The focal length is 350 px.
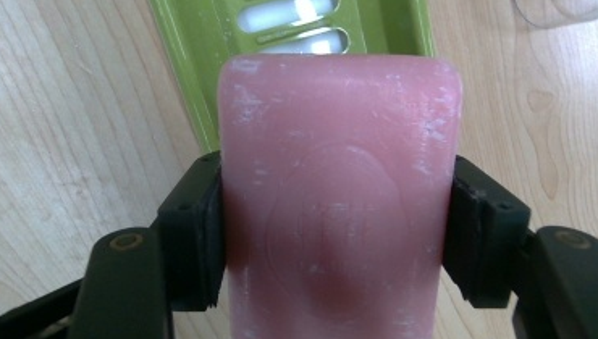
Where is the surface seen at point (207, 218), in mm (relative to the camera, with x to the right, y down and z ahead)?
(-19, 10, 73)

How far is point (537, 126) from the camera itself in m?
0.180

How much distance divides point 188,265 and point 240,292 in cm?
1.7

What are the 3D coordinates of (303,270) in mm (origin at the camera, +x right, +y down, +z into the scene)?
(1, 22, 77)

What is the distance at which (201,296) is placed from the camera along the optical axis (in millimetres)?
74

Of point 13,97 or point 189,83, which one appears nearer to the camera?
point 189,83

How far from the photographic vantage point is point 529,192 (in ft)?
0.620

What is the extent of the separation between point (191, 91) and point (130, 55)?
2.08 inches

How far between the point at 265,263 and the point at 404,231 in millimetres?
31

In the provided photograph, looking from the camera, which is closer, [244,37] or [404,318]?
[404,318]

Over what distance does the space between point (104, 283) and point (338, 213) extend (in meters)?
0.044

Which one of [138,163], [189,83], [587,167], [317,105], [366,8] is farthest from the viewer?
[587,167]

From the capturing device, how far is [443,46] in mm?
165

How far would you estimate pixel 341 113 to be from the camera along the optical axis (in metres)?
0.068

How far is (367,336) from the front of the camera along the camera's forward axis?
0.080 meters

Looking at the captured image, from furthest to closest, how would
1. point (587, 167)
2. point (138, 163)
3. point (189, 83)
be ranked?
1. point (587, 167)
2. point (138, 163)
3. point (189, 83)

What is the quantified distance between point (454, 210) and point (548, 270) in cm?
2.3

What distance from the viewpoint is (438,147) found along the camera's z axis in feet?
0.234

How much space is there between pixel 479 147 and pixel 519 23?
2.48 inches

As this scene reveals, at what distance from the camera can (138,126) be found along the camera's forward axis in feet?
0.505

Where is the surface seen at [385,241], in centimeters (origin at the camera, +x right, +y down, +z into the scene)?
(1.8, 1.5, 7.5)

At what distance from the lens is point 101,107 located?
0.150 m

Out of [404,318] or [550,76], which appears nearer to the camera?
[404,318]
